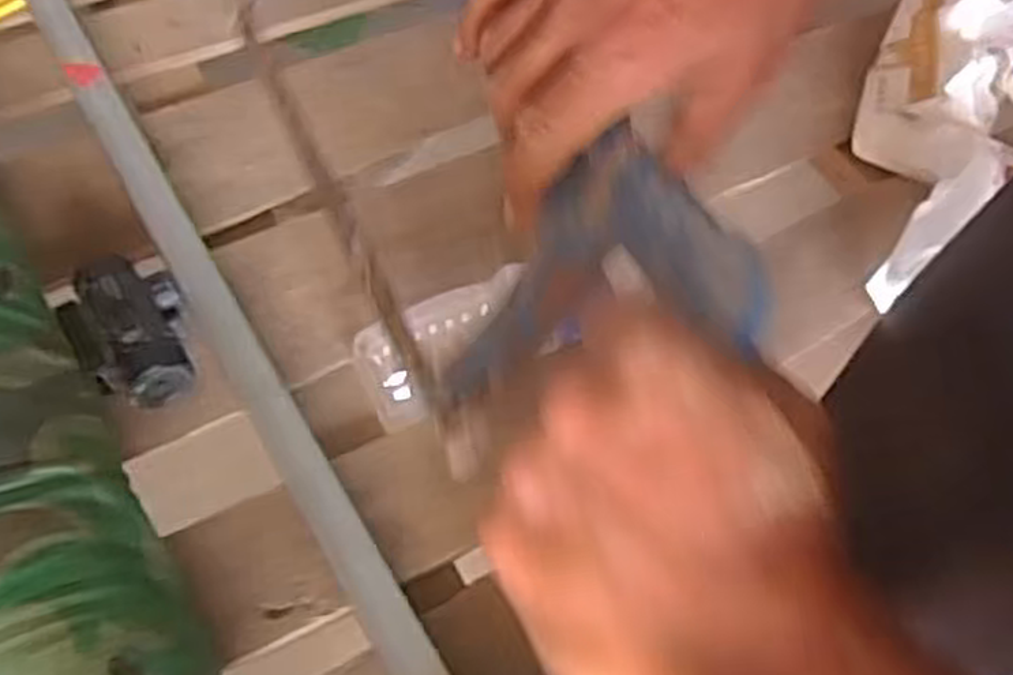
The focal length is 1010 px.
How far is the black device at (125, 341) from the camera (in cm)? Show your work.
Endpoints: (125, 258), (125, 400)
Real size ≈ 8.8 cm
Apparent size = 400 - 258 = 142 px
Distance = focal length × real size / apparent size = 1010 × 8.8 / 142 = 62.6 cm
